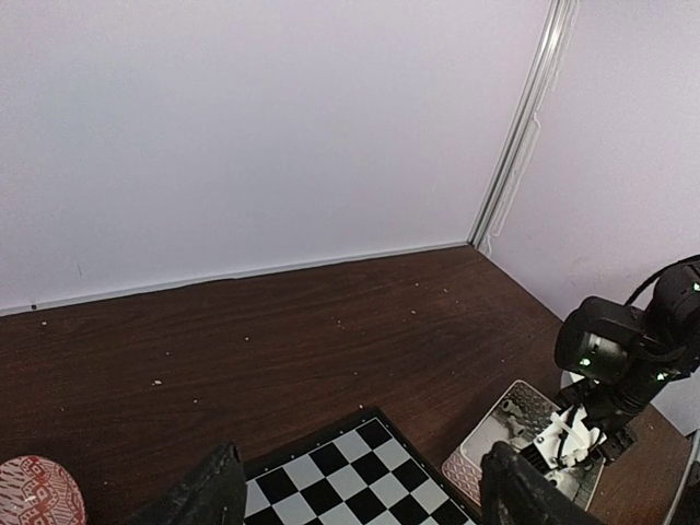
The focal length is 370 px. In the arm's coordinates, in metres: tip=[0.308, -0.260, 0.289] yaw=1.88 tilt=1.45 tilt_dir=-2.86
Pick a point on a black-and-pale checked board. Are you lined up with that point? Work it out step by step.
Black-and-pale checked board: pixel (356, 473)
Where the gripper would land, going straight down: below the picture
Gap right in the picture ~ 0.051 m
Gap up in the picture ~ 0.132 m
Picture right, in the arm's axes = (cos(yaw), sin(yaw)) = (cos(1.88), sin(1.88)) = (-0.304, 0.953)
Picture up, in the arm's axes = (-sin(yaw), cos(yaw)) = (-0.953, -0.304)
Move = gap right * picture right + gap up * picture up = 0.051 * (-0.304, 0.953) + 0.132 * (-0.953, -0.304) = (-0.141, 0.008) m
New position = tip + move = (0.308, -0.260) + (-0.141, 0.008) = (0.167, -0.252) m
Distance to move = sqrt((-0.141)**2 + 0.008**2) = 0.141 m
Lined up (within 0.02 m)? 0.141 >= 0.02, so no
